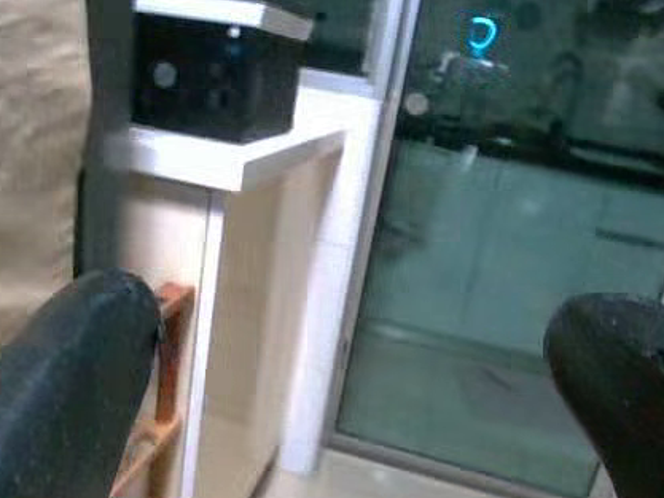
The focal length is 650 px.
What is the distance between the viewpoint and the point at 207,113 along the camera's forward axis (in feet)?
2.66

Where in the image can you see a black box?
[220, 77]

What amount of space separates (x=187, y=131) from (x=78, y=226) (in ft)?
1.11

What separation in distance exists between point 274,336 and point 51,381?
3.292 ft

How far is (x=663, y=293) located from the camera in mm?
1221

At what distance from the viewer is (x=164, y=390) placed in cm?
77.1

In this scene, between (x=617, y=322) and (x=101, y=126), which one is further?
(x=101, y=126)

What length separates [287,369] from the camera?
1.22 m

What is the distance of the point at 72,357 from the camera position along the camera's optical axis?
0.231 feet

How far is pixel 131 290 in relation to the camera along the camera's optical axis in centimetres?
9.1

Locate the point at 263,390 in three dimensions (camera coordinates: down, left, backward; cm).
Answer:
(24.0, 11.8, -106.3)

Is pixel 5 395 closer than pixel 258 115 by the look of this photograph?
Yes

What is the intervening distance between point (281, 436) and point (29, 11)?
3.522 feet

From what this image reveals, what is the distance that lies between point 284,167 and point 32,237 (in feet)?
1.31

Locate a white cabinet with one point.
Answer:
(242, 269)

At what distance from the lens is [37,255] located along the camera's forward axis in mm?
465

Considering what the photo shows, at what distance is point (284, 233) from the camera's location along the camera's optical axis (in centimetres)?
97.8

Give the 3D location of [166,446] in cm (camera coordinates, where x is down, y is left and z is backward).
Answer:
(25.1, 21.2, -78.8)

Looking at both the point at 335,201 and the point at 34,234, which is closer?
the point at 34,234
